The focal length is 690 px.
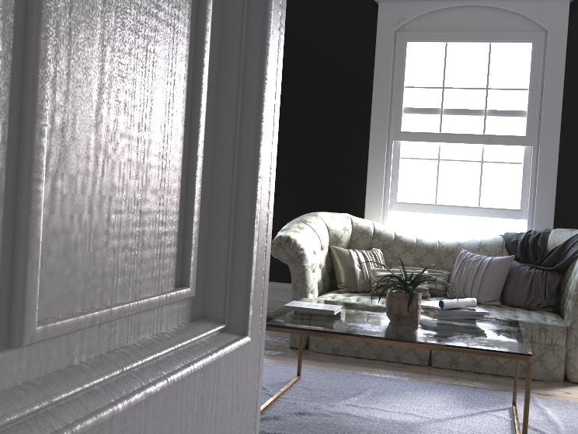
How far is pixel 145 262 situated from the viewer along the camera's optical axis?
726mm

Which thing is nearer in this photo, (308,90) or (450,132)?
(450,132)

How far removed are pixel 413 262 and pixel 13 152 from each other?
237 inches

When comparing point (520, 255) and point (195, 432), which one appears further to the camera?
point (520, 255)

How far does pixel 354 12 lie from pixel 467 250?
110 inches

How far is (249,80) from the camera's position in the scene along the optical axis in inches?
35.5

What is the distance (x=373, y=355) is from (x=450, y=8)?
3.60 meters

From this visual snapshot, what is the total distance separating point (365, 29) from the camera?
7.20 metres

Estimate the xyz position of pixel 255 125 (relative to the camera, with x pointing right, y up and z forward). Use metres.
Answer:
(-0.04, 0.12, 0.91)

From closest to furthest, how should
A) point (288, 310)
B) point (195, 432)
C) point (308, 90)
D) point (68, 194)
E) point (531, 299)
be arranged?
point (68, 194) → point (195, 432) → point (288, 310) → point (531, 299) → point (308, 90)

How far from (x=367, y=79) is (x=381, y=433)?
14.3 feet

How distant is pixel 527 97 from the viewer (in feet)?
21.9

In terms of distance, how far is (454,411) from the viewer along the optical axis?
4.21 m

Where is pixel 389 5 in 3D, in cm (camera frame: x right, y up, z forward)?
(103, 216, 699)

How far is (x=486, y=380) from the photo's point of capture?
504cm

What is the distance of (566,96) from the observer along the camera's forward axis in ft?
21.8

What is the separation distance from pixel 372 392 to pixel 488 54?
3.84m

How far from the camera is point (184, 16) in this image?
2.54 ft

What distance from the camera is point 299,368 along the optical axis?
4735 mm

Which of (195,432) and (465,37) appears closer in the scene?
(195,432)

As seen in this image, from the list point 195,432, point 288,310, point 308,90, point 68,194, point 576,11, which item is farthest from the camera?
point 308,90

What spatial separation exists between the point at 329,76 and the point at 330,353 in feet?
10.2

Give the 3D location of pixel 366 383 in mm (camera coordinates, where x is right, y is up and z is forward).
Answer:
(534, -1145, 4745)
